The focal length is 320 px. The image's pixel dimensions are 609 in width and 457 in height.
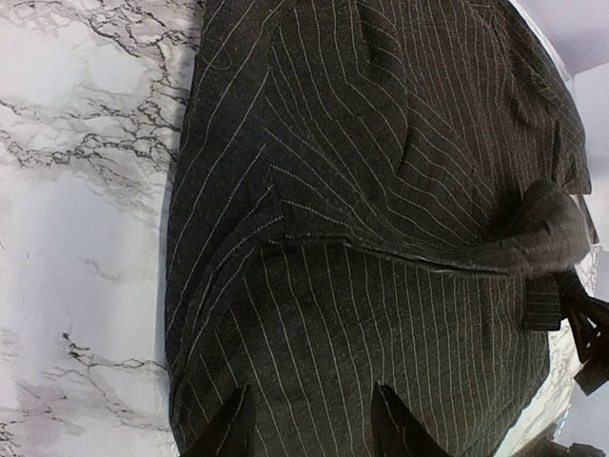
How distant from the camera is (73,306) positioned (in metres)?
0.120

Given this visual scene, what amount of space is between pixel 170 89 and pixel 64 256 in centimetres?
9.5

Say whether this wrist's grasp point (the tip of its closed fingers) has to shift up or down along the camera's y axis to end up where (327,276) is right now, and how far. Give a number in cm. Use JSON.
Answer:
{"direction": "up", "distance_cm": 3.1}

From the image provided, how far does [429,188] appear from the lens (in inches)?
8.17

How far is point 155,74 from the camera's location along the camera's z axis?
133 millimetres

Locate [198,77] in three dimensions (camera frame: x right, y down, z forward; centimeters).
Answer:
(-5.5, -7.7, 13.8)

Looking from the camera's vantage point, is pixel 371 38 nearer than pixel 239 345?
No

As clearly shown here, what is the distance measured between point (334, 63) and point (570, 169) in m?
0.342

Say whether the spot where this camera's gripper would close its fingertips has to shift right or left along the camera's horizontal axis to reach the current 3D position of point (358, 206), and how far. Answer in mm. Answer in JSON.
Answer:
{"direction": "right", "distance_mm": 25}

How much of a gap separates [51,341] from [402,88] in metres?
0.244

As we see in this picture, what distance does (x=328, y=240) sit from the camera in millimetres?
173

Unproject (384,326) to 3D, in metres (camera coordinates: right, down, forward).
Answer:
(0.047, 0.058, 0.196)

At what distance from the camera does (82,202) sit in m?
0.121

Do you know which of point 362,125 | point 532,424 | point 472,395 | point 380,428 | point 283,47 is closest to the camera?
point 380,428

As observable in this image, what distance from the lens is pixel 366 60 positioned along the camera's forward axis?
6.87 inches

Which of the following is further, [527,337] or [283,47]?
[527,337]

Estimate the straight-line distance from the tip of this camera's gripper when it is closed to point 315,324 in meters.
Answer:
0.074

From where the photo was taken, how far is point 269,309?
0.156m

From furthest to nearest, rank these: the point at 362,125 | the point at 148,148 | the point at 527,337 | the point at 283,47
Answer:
the point at 527,337 → the point at 362,125 → the point at 283,47 → the point at 148,148

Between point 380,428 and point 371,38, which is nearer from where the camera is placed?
point 380,428

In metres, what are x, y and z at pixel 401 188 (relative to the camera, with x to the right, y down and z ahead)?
(0.057, -0.029, 0.194)

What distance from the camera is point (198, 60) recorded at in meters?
0.137

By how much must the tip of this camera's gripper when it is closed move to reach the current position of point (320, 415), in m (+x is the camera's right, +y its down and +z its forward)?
(0.005, 0.056, 0.081)

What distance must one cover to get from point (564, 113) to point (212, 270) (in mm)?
408

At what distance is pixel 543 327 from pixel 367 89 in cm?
31.7

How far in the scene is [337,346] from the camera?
175 mm

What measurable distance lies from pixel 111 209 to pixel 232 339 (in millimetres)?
85
